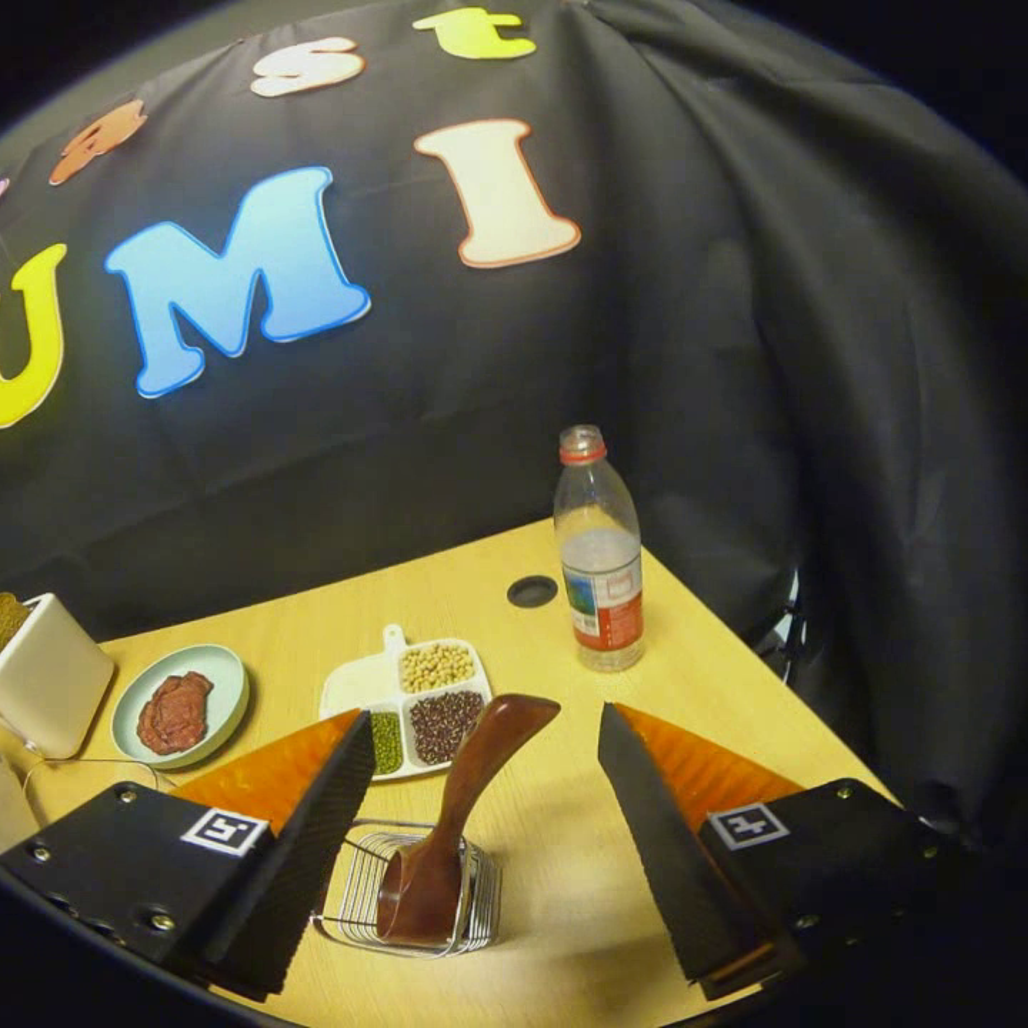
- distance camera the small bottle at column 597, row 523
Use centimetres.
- The camera is separated from the small bottle at column 597, row 523 by 27.7 cm.
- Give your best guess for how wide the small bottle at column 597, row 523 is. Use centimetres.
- The width of the small bottle at column 597, row 523 is 5.1 cm.
